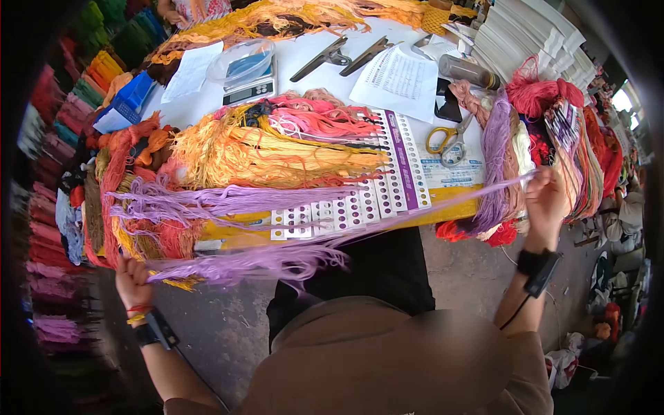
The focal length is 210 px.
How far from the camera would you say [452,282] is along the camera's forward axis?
3.249 ft

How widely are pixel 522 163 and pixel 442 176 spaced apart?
0.254 metres

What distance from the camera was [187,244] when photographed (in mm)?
360

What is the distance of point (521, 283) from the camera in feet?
0.706

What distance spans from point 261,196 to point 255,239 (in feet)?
0.264

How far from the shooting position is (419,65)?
51.0 centimetres

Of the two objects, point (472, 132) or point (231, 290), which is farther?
point (231, 290)

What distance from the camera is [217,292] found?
96.1 cm

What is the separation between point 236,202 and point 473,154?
54.2 centimetres

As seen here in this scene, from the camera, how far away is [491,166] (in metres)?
0.380

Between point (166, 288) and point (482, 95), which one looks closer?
point (482, 95)

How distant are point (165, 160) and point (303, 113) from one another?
374mm

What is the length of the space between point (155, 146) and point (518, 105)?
3.208 ft

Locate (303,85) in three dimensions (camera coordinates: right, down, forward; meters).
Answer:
(-0.081, -0.326, 0.486)

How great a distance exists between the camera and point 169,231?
338 millimetres

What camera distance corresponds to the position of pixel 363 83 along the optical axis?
0.482m

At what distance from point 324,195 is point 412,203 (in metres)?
0.167

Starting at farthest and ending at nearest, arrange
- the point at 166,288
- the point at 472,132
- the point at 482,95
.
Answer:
1. the point at 166,288
2. the point at 482,95
3. the point at 472,132

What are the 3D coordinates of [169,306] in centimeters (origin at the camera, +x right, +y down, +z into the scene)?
(-94.7, 54.9, 85.0)

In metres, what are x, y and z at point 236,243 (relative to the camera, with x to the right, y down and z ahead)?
(-0.189, 0.064, 0.377)

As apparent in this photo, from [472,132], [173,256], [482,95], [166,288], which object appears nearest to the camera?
[173,256]

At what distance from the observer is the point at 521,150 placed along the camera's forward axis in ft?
1.211

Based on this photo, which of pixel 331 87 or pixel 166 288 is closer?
pixel 331 87
